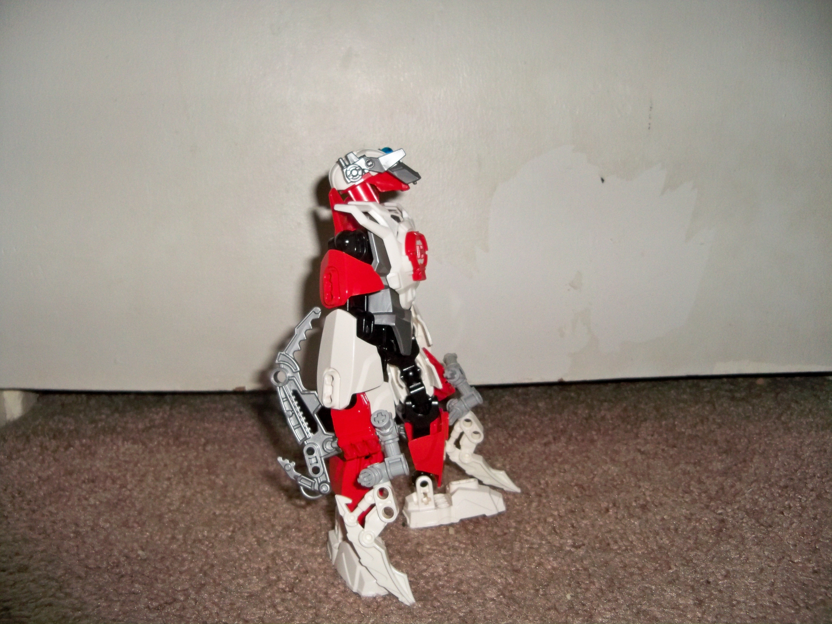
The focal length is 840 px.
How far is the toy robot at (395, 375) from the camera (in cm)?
38.6
